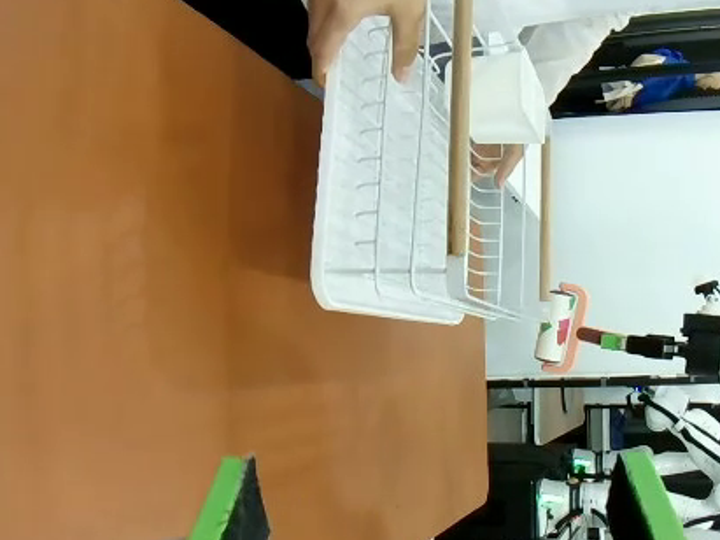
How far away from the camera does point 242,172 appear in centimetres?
60.6

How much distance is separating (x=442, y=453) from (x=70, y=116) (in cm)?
77.8

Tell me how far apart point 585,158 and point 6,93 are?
6.414ft

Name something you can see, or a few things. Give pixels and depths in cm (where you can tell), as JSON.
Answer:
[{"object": "large reddish-brown matte table", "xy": [100, 300], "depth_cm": 43.3}, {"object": "patterned sleeve", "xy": [557, 326]}]

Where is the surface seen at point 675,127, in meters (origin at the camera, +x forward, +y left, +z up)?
(1.923, -1.052, 0.494)

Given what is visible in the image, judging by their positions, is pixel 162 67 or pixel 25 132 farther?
pixel 162 67

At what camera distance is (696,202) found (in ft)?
6.174

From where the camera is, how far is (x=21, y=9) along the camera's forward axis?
38.1 cm

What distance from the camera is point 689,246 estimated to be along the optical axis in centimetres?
188.4

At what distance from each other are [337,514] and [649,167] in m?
1.723

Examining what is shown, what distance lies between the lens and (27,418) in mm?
363

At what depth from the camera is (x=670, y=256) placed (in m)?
1.905

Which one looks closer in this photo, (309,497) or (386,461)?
(309,497)

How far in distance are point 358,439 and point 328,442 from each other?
0.225 feet

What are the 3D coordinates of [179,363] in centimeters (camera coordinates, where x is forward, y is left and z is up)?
(49.9, 14.7, -7.5)

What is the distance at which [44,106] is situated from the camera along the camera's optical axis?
40.0 cm

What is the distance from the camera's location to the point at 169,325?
495 millimetres
